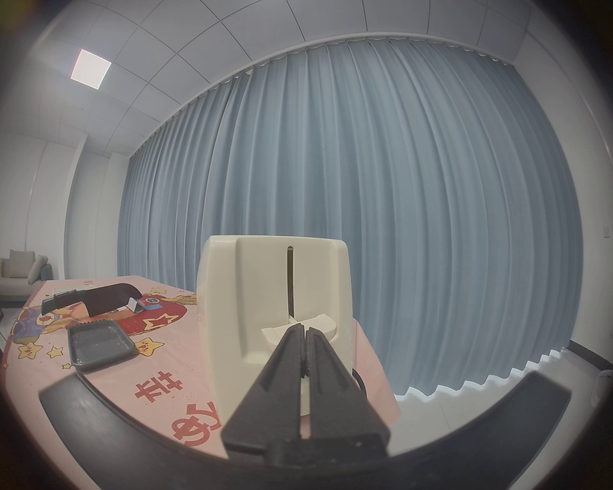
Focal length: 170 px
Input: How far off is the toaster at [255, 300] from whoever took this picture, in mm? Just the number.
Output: 100
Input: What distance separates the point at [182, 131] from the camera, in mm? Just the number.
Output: 1435
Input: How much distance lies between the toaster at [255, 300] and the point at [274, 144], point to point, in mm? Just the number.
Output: 1159
